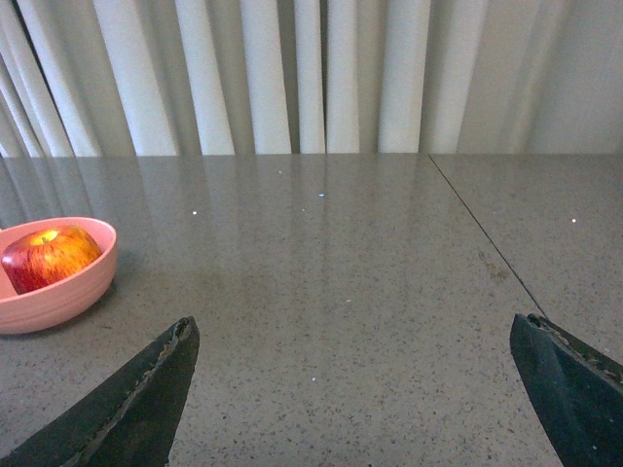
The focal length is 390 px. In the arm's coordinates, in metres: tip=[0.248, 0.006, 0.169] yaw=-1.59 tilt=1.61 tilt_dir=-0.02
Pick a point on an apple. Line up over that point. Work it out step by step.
Apple: pixel (49, 255)
Spot straight below the gripper: below the image
Gap right in the image ≈ -0.227 m
Gap up in the image ≈ 0.193 m
Image right, in the arm's axes = (cos(yaw), sin(yaw)) = (cos(-1.59), sin(-1.59)) = (-0.019, -1.000)
Image up, in the arm's axes = (-sin(yaw), cos(yaw)) = (1.000, -0.019)
Move = gap right * image right + gap up * image up = -0.227 * (-0.019, -1.000) + 0.193 * (1.000, -0.019) = (0.197, 0.223) m
Target = tip + move = (0.248, 0.006) + (0.197, 0.223) = (0.445, 0.229) m
Length of the move = sqrt(0.197^2 + 0.223^2) = 0.298 m
Lined up to begin with (within 0.02 m)? 0.298 >= 0.02, so no
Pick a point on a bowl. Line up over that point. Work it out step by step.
Bowl: pixel (42, 308)
Spot straight below the gripper: below the image
Gap right in the image ≈ -0.213 m
Gap up in the image ≈ 0.150 m
Image right, in the arm's axes = (cos(yaw), sin(yaw)) = (cos(-1.59), sin(-1.59)) = (-0.019, -1.000)
Image up, in the arm's axes = (-sin(yaw), cos(yaw)) = (1.000, -0.019)
Move = gap right * image right + gap up * image up = -0.213 * (-0.019, -1.000) + 0.150 * (1.000, -0.019) = (0.154, 0.210) m
Target = tip + move = (0.248, 0.006) + (0.154, 0.210) = (0.402, 0.216) m
Length of the move = sqrt(0.154^2 + 0.210^2) = 0.260 m
Lined up to begin with (within 0.02 m)? 0.260 >= 0.02, so no
